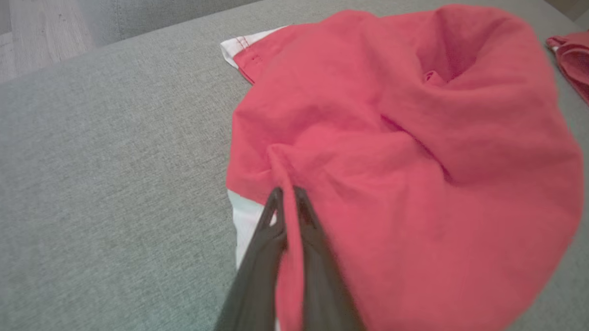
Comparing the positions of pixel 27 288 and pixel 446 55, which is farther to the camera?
pixel 446 55

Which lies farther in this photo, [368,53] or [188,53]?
[188,53]

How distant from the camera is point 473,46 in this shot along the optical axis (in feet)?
0.469

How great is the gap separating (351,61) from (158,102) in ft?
0.445

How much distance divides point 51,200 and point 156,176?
60 mm

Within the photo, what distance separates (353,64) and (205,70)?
11.3 cm

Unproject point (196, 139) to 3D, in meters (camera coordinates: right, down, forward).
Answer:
(-0.064, -0.017, 0.155)

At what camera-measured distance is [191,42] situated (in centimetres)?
20.6

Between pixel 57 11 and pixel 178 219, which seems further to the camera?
pixel 57 11

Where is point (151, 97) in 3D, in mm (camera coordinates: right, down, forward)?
(-103, -49, 170)

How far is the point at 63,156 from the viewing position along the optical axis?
0.462ft

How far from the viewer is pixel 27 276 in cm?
10.8

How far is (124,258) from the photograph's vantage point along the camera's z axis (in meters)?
0.118

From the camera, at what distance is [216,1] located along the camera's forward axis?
0.343 m

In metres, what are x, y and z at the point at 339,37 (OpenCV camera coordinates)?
(0.029, -0.084, 0.160)

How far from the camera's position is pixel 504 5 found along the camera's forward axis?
0.321 metres

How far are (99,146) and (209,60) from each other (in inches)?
4.06

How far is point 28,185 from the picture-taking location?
130 millimetres

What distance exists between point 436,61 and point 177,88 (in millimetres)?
182

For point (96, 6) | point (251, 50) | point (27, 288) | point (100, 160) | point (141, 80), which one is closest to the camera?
point (27, 288)

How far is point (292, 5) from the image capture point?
254mm

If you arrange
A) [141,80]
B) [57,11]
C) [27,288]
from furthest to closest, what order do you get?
[57,11], [141,80], [27,288]

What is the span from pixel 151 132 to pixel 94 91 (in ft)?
0.212
